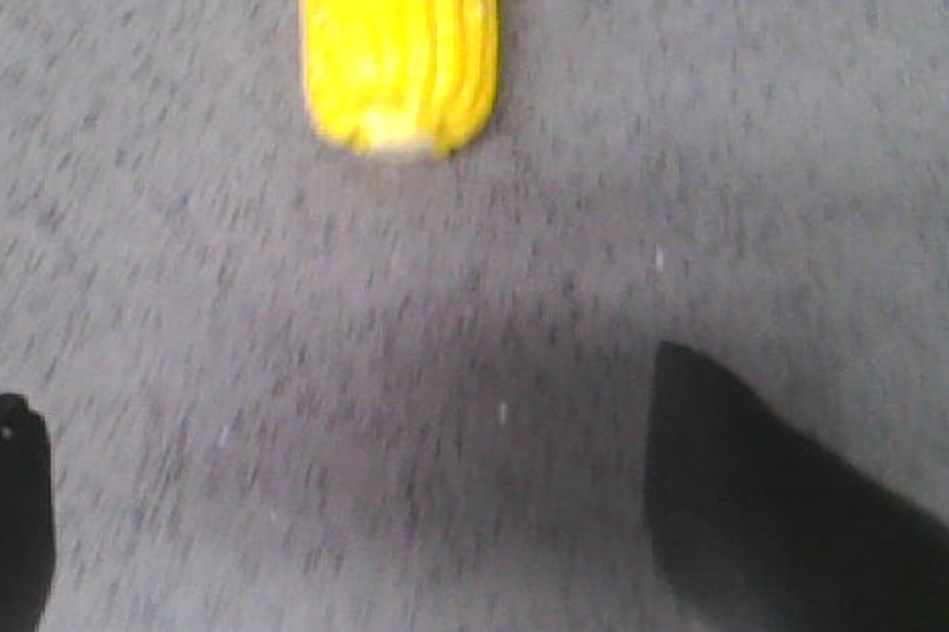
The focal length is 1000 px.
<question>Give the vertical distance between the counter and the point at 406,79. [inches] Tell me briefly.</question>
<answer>It's 1.6 inches up.</answer>
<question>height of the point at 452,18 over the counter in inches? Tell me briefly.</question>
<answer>It's 1.7 inches up.</answer>
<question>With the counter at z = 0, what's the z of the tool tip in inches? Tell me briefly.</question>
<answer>The drop is 5.6 inches.</answer>
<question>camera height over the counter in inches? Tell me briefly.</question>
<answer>It's 10.4 inches up.</answer>
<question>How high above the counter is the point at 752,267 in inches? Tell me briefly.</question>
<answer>Its height is 0.0 inches.</answer>
